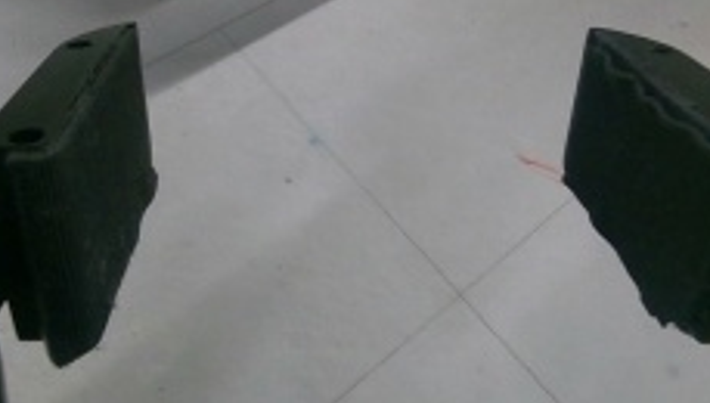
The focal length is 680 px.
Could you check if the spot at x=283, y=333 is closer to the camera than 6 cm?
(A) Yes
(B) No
B
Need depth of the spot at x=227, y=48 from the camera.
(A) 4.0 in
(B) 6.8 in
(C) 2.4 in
B
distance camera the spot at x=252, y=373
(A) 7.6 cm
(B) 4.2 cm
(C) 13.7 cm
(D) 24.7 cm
C
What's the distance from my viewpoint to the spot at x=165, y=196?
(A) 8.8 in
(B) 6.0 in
B
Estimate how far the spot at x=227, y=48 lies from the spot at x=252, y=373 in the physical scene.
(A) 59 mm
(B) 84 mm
B
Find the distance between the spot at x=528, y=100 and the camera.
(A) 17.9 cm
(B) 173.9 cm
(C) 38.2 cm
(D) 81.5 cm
A
